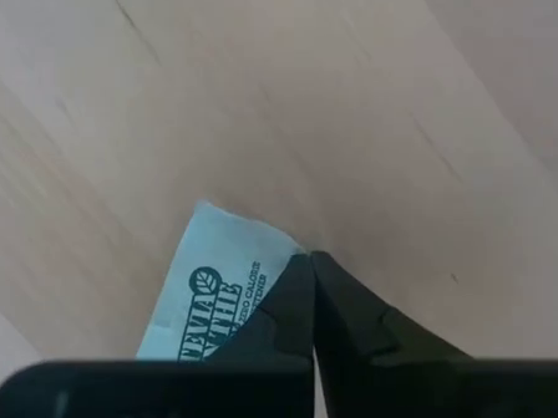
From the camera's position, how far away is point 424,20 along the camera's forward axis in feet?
0.256

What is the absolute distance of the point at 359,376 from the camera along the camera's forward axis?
0.062 meters

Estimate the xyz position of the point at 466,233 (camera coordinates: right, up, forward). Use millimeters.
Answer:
(42, -5, 89)

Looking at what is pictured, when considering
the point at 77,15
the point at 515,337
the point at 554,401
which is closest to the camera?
the point at 554,401

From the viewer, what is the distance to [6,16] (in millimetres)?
76

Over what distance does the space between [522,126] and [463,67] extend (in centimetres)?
1.8

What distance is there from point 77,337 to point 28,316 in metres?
0.012

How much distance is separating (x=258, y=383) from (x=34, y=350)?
87 mm

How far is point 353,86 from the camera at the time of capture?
0.266ft

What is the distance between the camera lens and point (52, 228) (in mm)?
87

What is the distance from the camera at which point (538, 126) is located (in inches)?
3.30

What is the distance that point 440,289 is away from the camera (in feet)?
0.305

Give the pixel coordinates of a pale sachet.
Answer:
(208,297)

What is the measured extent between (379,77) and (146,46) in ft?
0.153

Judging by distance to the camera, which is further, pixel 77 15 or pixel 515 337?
pixel 515 337

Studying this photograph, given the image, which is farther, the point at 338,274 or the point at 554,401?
the point at 338,274

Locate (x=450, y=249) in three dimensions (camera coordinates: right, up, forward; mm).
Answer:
(38, -9, 90)

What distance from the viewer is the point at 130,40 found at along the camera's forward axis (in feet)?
0.255
